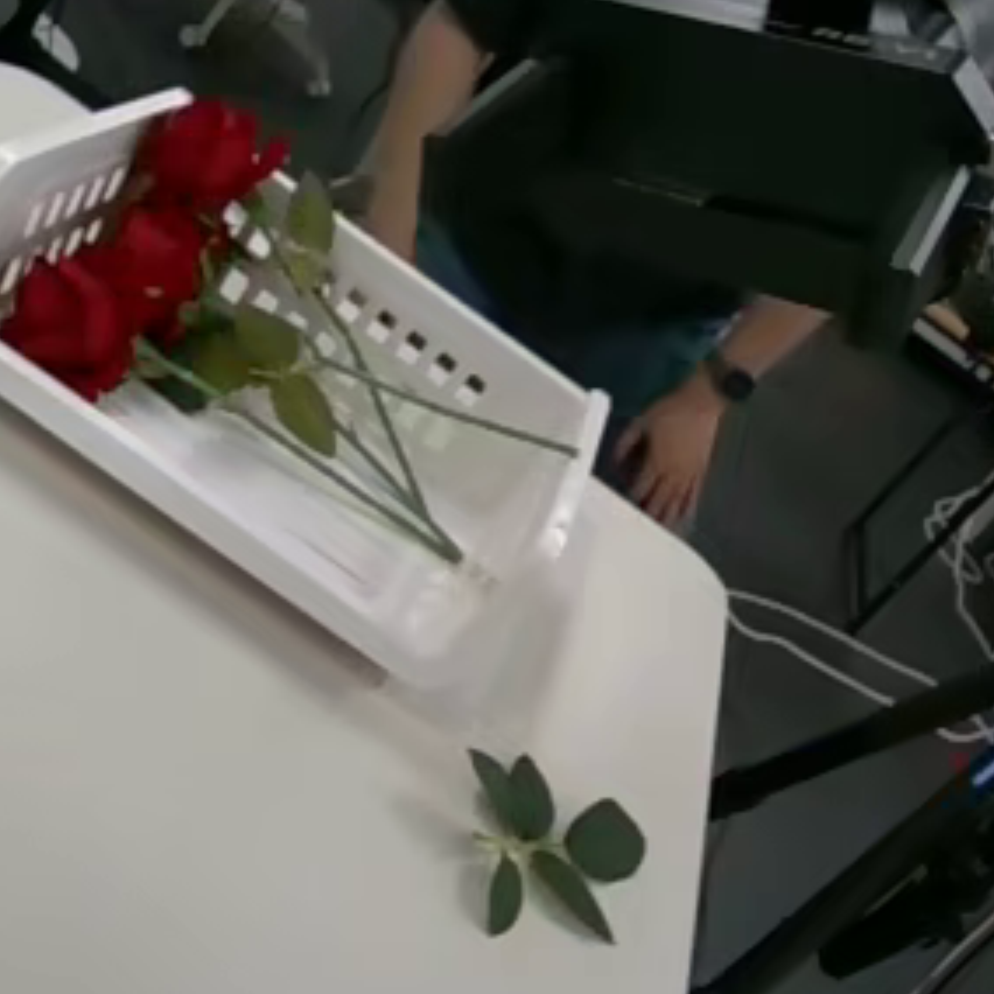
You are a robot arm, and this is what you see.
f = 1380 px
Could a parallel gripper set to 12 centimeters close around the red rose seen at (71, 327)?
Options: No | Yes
Yes
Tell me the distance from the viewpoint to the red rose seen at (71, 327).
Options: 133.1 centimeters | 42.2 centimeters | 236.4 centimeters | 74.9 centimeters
74.9 centimeters
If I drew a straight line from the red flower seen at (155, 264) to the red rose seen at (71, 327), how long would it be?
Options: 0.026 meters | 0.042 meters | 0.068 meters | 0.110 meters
0.068 meters
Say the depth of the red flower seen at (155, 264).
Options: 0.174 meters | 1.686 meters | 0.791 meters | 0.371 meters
0.791 meters
